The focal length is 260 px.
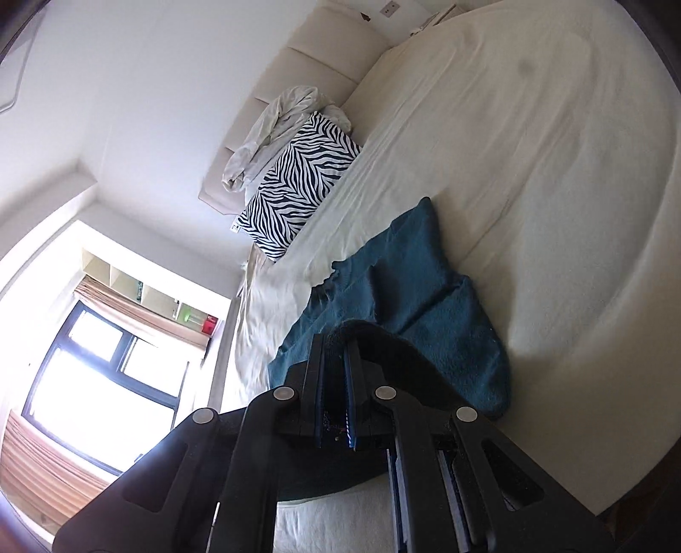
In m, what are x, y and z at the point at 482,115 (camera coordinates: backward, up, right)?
(-0.323, 0.258, 0.246)

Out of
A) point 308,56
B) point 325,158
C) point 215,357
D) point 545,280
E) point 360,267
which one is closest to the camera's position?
point 545,280

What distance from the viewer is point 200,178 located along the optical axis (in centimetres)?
199.5

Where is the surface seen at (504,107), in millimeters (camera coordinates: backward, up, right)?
(-282, 254, 264)

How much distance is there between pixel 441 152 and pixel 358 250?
0.24 metres

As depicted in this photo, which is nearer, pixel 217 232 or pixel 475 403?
pixel 475 403

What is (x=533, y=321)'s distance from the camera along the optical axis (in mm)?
176

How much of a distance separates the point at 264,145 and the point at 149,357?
8.457 ft

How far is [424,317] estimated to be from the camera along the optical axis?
0.950 feet

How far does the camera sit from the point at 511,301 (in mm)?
204

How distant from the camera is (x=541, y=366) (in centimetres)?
15.2

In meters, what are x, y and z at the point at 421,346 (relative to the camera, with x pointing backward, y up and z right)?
(-0.273, -0.083, 0.098)

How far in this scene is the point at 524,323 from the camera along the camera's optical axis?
0.18 metres

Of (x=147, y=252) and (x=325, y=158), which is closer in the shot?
(x=325, y=158)

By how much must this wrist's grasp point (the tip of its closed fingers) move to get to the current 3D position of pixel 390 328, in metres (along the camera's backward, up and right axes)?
(-0.199, -0.036, 0.073)

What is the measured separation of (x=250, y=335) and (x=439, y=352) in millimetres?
807

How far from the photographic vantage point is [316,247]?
28.62 inches

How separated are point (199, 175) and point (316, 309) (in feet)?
6.70

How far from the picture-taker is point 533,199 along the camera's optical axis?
0.701ft

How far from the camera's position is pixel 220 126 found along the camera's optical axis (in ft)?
5.75

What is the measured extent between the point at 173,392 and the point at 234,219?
75.54 inches

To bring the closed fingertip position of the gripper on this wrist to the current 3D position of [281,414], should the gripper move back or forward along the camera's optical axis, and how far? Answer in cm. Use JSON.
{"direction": "back", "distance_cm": 6.0}

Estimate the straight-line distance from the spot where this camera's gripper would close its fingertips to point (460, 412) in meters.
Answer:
0.07

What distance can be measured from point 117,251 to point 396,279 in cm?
265.8

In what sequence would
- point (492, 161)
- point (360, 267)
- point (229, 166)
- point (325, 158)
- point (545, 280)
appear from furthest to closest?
point (229, 166) > point (325, 158) > point (360, 267) > point (492, 161) > point (545, 280)

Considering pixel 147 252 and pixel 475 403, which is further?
pixel 147 252

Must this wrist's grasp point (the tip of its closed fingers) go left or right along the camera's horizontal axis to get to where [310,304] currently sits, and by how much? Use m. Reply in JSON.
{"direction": "left", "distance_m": 0.050}
